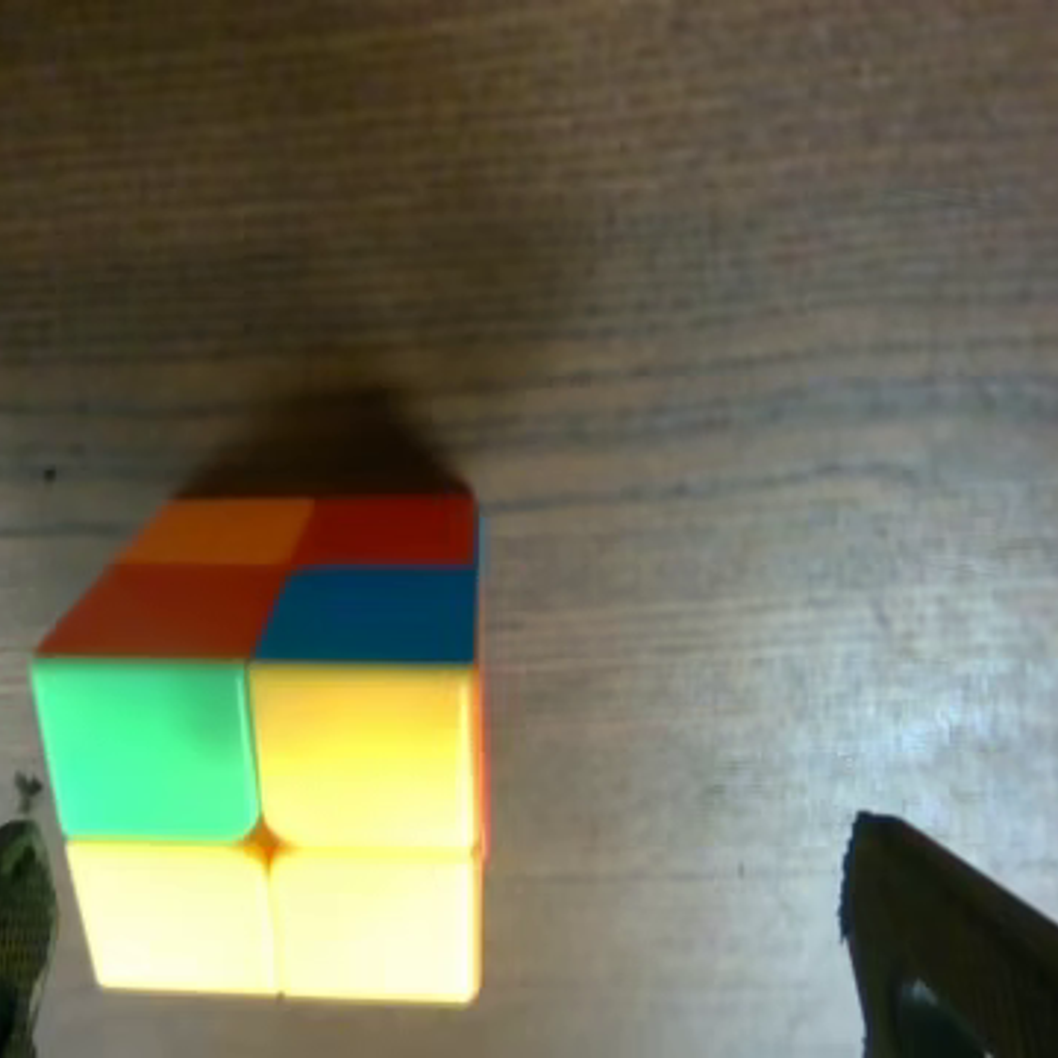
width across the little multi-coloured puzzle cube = 0.05 metres.
